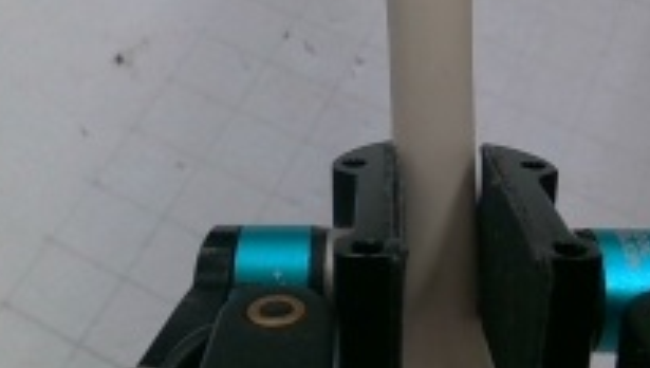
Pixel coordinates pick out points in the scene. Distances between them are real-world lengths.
* **pixel (610,255) ↔ pixel (134,271) distance:** 14.0 cm
* **pixel (258,293) z distance from camera:** 7.3 cm
* **more remote of pixel (394,337) and pixel (71,204):** Pixel (71,204)
* **pixel (508,271) distance from viewpoint:** 8.5 cm
* **camera range to pixel (42,131):** 20.8 cm
* **pixel (610,255) range from camera:** 7.6 cm
* **Distance (pixel (42,131), pixel (71,204)):** 2.7 cm
